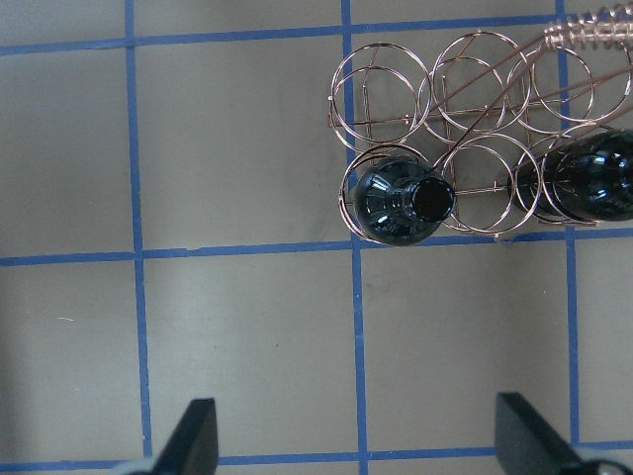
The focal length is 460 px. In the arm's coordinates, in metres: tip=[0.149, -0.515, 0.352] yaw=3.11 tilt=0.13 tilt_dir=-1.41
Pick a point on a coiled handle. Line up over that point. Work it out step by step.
Coiled handle: pixel (607, 27)
Spot straight below the gripper: (338, 300)
Offset right in the picture ≈ 0.108 m
Offset up in the picture ≈ 0.145 m
Picture right, in the arm's axes = (cos(yaw), sin(yaw)) = (cos(3.11), sin(3.11)) = (-1.000, 0.032)
Picture up, in the arm's axes = (-sin(yaw), cos(yaw)) = (-0.032, -1.000)
Move = offset right × picture right + offset up × picture up = 0.108 × (-1.000, 0.032) + 0.145 × (-0.032, -1.000) = (-0.113, -0.142) m
Goal = tip + move = (0.149, -0.515) + (-0.113, -0.142) = (0.036, -0.657) m
Distance to move = √((-0.113)² + (-0.142)²) = 0.181 m
Lined up to begin with (within 0.02 m)? 0.181 ≥ 0.02, so no
